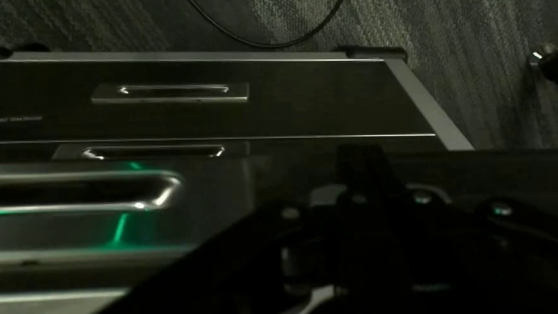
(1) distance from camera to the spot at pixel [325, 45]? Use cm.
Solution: 105.4 cm
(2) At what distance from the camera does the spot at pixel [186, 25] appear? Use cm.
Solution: 99.9 cm
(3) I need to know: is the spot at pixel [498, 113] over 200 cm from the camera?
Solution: Nope
